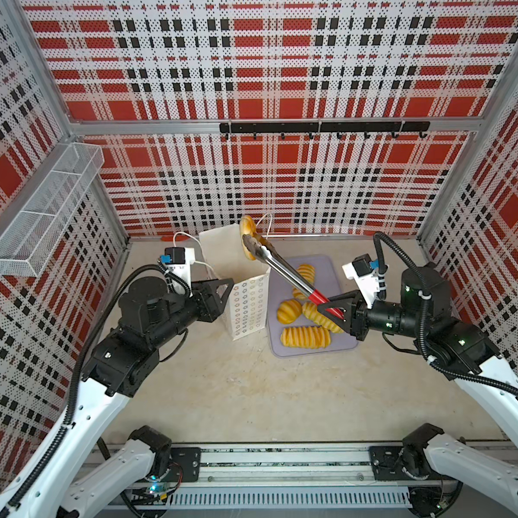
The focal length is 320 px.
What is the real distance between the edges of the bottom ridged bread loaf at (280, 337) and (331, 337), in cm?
14.9
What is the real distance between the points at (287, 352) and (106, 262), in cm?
73.7
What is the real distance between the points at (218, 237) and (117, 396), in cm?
52.0
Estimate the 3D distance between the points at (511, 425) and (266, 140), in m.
0.874
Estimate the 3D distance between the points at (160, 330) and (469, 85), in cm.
99.2
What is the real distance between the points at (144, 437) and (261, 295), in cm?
41.5
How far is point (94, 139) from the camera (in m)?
0.953
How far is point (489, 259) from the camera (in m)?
0.922
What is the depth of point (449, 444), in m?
0.614
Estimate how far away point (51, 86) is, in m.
0.816
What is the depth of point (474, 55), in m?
0.792
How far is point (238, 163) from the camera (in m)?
1.037
